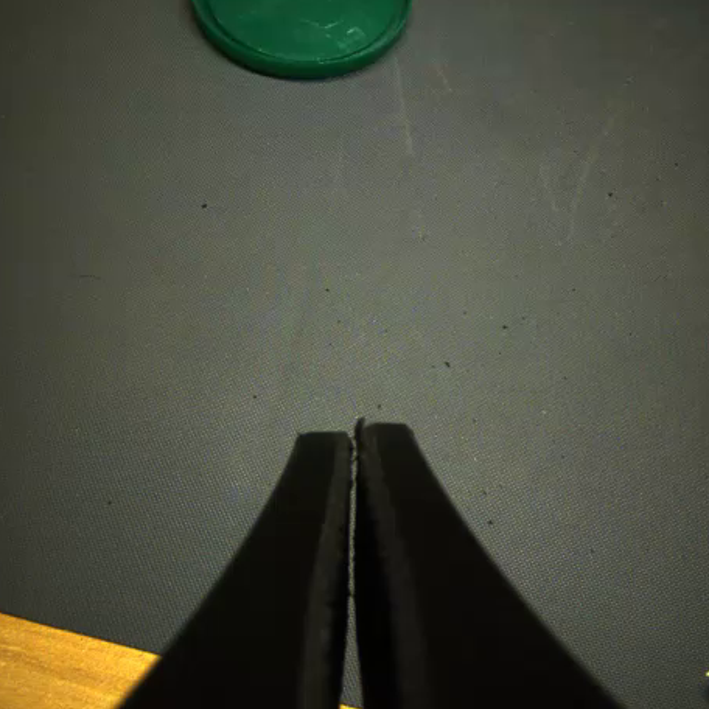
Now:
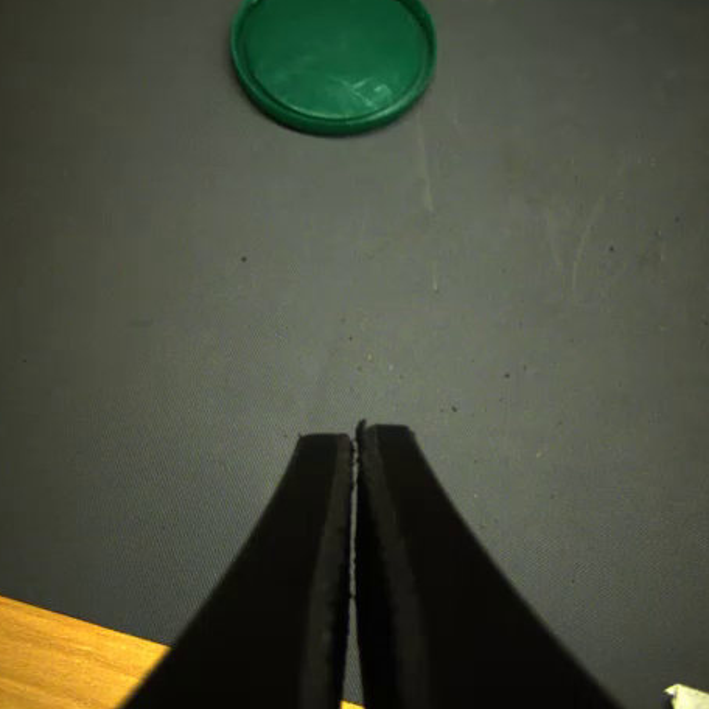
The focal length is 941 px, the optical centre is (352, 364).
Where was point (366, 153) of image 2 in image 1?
[337, 97]
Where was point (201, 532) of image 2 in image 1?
[157, 506]
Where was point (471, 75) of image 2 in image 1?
[449, 18]
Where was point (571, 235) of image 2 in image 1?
[566, 180]
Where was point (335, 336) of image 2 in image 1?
[308, 287]
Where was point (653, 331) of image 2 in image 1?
[663, 279]
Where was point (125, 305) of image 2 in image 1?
[66, 256]
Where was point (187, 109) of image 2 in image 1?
[137, 52]
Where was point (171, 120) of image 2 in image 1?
[120, 62]
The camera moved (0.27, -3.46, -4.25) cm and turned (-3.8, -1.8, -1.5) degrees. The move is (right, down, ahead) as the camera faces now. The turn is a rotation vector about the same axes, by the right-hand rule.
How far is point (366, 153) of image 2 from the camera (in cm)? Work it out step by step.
Same point in image 1: (337, 97)
Lens distortion: small
Corrected for the turn = (337, 97) rotated by (3.8, 1.8, 1.5) degrees = (375, 28)
Disparity in y = 28 - 153 = -125 px
Pixels from centre = 28 - 364 = -336 px
Depth = (focal length × move down - pixels from centre × move ahead) / disparity = (941 × (-3.46) - (-336) × (-4.25)) / (-125) = (-3255.86 - 1428) / (-125) = -4683.86 / (-125) = 37.5 cm
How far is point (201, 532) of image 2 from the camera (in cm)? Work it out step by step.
Same point in image 1: (157, 506)
Lens distortion: small
Corrected for the turn = (157, 506) rotated by (3.8, 1.8, 1.5) degrees = (186, 437)
Disparity in y = 437 - 532 = -95 px
Pixels from centre = 437 - 364 = 73 px
Depth = (focal length × move down - pixels from centre × move ahead) / disparity = (941 × (-3.46) - 73 × (-4.25)) / (-95) = (-3255.86 - (-310.25)) / (-95) = -2945.61 / (-95) = 31.0 cm
